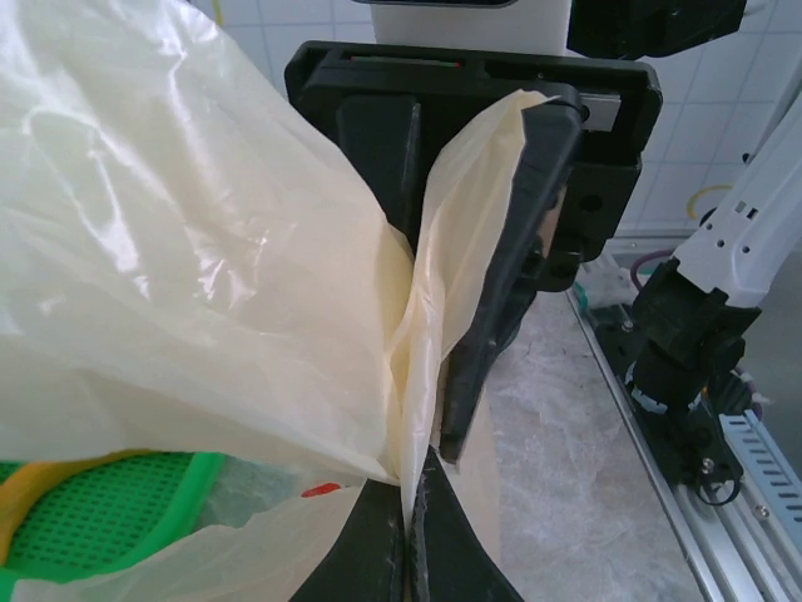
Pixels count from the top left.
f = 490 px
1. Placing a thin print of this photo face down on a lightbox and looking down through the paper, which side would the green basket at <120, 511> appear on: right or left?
right
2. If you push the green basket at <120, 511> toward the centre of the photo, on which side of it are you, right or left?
left
